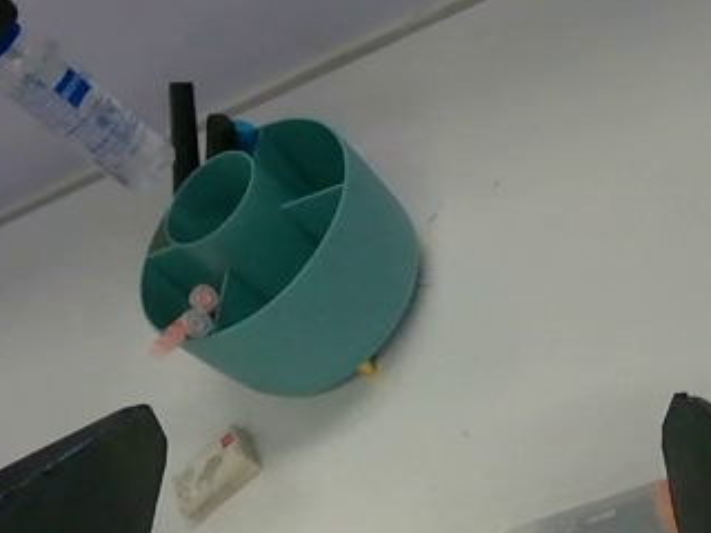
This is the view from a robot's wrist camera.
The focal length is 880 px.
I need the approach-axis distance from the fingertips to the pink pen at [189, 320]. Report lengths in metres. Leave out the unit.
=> 0.200
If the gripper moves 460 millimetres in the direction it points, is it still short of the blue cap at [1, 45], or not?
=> no
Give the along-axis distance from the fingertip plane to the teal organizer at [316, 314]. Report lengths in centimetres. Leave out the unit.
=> 20.7
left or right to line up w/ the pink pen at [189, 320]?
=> left
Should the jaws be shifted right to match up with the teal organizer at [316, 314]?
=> no
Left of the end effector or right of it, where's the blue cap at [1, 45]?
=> left
